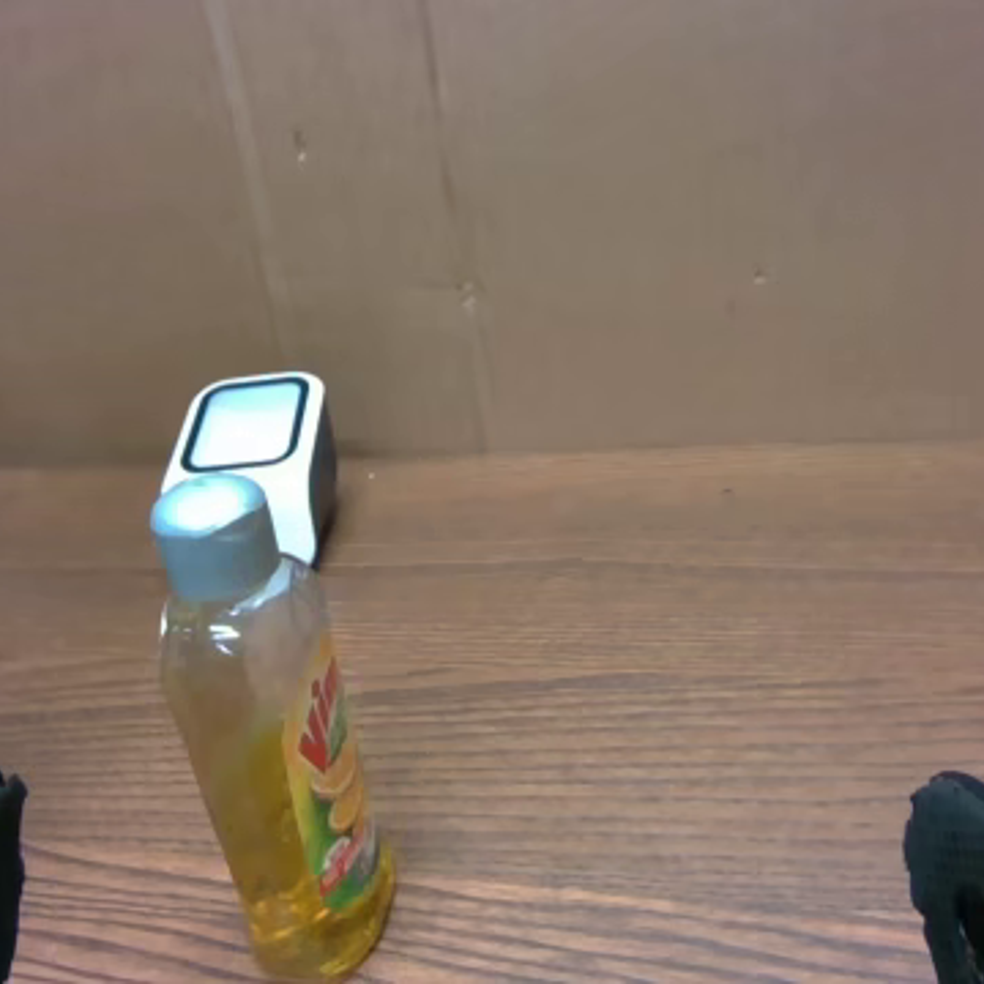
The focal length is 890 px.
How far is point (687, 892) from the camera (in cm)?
29.8
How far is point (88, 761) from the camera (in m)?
0.398
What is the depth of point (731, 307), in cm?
57.6
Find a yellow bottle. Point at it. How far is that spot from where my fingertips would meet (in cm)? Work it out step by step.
Where the fingertips would meet: at (485, 814), depth ≈ 9.5 cm
Yellow bottle: at (250, 660), depth ≈ 23.9 cm
Forward = object depth − fingertip depth = 23.9 − 9.5 = 14.4 cm
Right of the fingertips ≈ -6.4 cm
Down from the fingertips ≈ 1.1 cm
Straight-line distance = √(forward² + right² + down²) = √(14.4² + (-6.4)² + 1.1²) = 15.8 cm
